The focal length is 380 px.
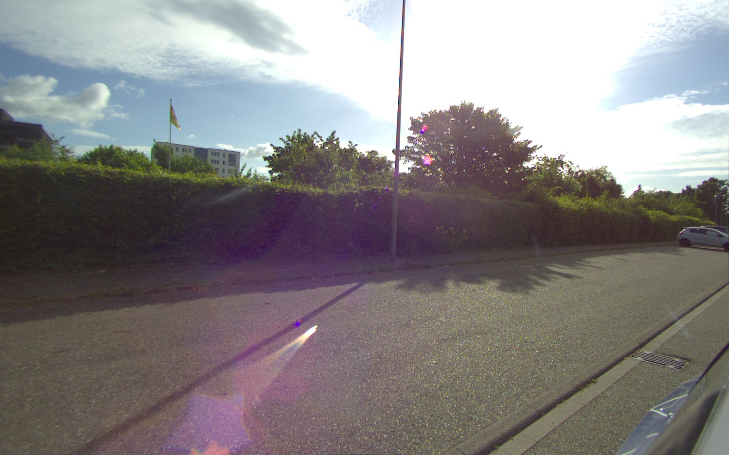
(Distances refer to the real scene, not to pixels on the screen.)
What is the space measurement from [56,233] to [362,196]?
7.15m

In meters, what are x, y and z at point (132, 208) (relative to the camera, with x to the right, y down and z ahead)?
(-4.80, -0.30, 7.97)

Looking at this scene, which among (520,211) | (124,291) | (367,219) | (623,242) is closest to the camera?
(124,291)

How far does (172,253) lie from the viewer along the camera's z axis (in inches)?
306

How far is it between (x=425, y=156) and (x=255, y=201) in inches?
764

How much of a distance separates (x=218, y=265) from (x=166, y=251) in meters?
1.05

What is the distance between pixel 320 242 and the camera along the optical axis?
10.1 meters

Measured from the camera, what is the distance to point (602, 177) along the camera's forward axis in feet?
109

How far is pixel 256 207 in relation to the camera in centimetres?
878

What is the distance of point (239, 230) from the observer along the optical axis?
28.3 feet

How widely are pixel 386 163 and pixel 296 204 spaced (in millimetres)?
36146

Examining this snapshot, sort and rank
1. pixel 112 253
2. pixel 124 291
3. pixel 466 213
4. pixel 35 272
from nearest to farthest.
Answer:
pixel 124 291
pixel 35 272
pixel 112 253
pixel 466 213

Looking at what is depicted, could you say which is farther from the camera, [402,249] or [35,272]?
[402,249]

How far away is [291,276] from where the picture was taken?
25.1 ft

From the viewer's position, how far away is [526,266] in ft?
37.3

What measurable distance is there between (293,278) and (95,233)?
152 inches

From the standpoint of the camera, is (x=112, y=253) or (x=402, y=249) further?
(x=402, y=249)

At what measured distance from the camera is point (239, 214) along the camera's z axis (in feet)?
28.3

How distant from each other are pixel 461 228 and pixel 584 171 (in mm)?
24150

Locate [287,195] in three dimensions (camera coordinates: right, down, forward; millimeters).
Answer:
(-1781, -653, 9323)

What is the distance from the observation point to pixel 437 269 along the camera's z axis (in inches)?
389

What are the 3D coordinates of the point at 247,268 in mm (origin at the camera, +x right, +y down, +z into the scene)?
(-2401, 933, 8061)

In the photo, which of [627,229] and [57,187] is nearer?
[57,187]
